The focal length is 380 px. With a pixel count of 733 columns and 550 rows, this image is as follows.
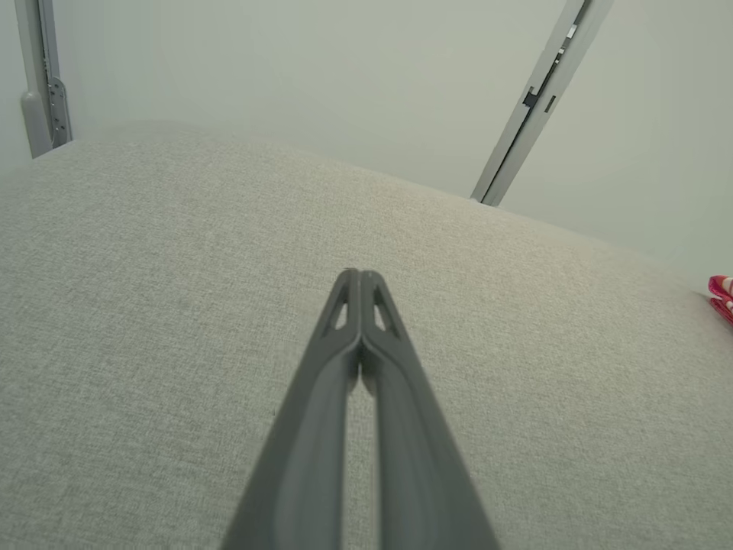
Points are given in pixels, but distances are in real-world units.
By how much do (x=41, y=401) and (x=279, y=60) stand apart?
0.762 meters

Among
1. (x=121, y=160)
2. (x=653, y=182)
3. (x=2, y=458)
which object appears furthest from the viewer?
(x=653, y=182)

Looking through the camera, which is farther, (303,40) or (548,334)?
(303,40)

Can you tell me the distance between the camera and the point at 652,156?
82.4cm

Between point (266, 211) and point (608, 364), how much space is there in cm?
31.6

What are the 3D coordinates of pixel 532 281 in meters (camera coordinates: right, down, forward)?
(0.163, 0.006, 0.373)

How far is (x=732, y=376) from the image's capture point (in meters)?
0.356

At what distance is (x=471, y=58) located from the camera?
0.731 meters

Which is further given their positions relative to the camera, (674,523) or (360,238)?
(360,238)

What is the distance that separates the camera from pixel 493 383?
0.852ft

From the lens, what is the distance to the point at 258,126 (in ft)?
2.679

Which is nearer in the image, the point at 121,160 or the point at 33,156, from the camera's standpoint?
the point at 121,160

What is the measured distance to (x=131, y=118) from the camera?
0.812m

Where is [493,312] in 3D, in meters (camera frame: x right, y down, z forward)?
(0.106, 0.031, 0.317)

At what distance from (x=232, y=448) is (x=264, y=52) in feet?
2.576

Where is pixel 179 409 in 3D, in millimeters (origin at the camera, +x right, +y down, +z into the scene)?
(-96, 69, 188)

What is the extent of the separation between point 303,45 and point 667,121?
0.774 metres

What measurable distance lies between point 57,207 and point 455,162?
765 millimetres

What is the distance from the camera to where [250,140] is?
477mm

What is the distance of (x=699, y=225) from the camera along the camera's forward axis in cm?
91.3

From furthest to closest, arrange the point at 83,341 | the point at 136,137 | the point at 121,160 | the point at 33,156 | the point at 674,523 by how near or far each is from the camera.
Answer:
the point at 33,156
the point at 136,137
the point at 121,160
the point at 674,523
the point at 83,341

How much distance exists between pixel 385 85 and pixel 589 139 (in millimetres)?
457

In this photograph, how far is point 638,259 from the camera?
1.764 feet
